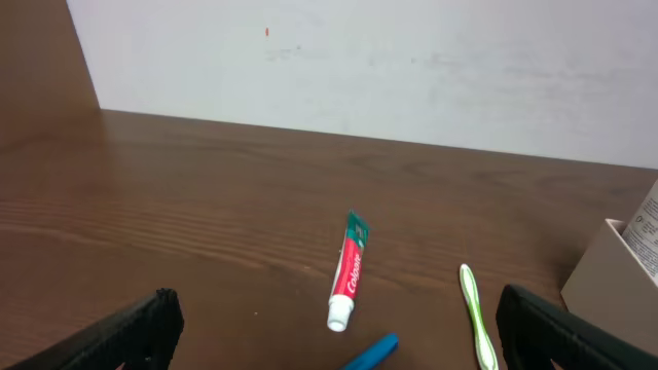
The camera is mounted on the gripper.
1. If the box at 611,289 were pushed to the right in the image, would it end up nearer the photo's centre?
No.
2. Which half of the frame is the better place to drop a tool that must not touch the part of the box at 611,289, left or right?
Left.
